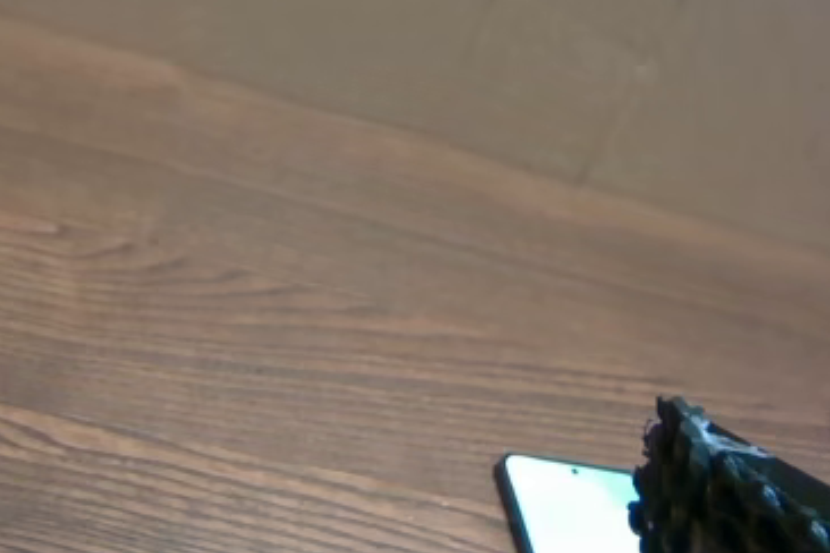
How far does the phone at (x=563, y=497) sit to either side of the jaws? [centimetres]

11.4 right

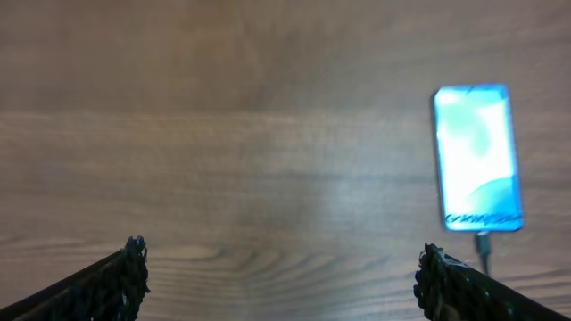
How far does the phone at (x=480, y=199) sit to either side of the jaws? [centimetres]

20.5 right

